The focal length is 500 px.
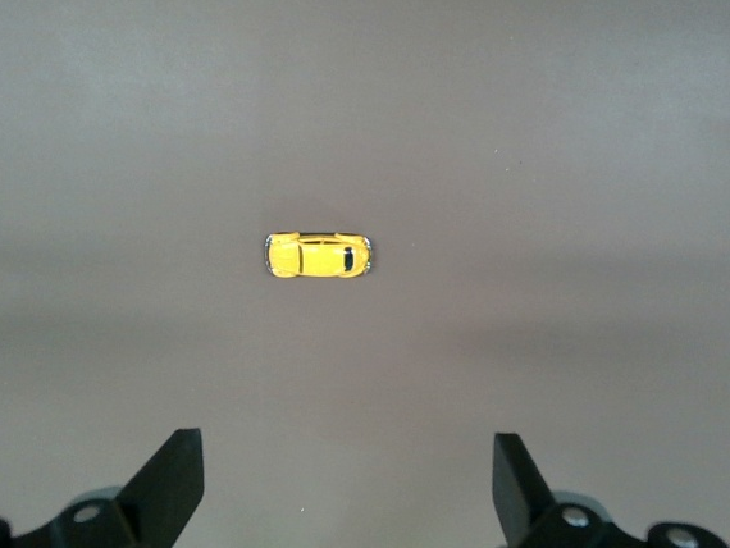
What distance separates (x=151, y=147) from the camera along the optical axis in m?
0.516

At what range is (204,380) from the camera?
0.580m

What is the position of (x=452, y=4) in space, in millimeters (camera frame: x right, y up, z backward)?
(86, 263, -473)

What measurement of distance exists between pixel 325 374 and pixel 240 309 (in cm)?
12.2

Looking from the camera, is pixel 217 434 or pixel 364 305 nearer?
pixel 364 305

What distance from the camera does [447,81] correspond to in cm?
49.1

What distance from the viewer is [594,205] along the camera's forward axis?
516 millimetres

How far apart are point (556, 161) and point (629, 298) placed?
0.177 m

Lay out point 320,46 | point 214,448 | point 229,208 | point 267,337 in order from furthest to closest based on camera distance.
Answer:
point 214,448, point 267,337, point 229,208, point 320,46

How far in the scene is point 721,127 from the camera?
0.492m

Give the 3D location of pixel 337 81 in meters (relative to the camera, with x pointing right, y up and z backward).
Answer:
(-0.028, 0.194, -0.494)

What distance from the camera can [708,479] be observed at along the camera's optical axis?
23.36 inches

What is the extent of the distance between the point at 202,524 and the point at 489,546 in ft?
1.187

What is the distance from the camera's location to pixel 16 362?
581 millimetres

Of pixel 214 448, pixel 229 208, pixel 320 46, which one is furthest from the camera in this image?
pixel 214 448

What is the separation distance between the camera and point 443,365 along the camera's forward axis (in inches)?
22.30

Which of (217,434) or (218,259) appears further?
(217,434)

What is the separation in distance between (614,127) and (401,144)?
0.220 m

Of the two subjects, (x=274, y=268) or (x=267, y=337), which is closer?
(x=274, y=268)

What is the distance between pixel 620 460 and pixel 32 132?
0.754m

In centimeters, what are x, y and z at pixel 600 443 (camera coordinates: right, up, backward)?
(28.2, -20.4, -58.5)

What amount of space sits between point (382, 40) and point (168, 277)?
33.7 cm

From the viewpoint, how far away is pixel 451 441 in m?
0.590
